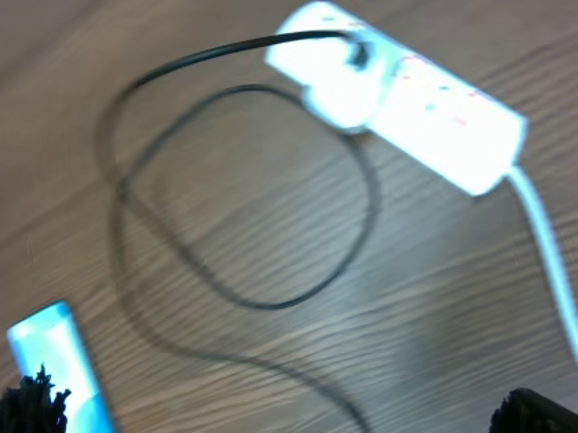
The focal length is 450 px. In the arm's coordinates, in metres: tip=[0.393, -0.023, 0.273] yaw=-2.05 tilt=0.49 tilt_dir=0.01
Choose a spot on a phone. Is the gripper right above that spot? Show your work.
Phone: pixel (46, 338)
Where the gripper would land: (374, 289)
Gap right in the picture ≈ -0.323 m
Gap up in the picture ≈ -0.059 m
Picture right, in the arm's axes = (cos(yaw), sin(yaw)) = (cos(-2.05), sin(-2.05)) = (-0.461, -0.887)
Picture up, in the arm's axes = (-sin(yaw), cos(yaw)) = (0.887, -0.461)
Move = gap right * picture right + gap up * picture up = -0.323 * (-0.461, -0.887) + (-0.059) * (0.887, -0.461) = (0.097, 0.314) m
Goal = tip + move = (0.393, -0.023) + (0.097, 0.314) = (0.490, 0.291) m
Length of the move = sqrt(0.097^2 + 0.314^2) = 0.329 m
Lined up (within 0.02 m)? 0.329 >= 0.02, so no
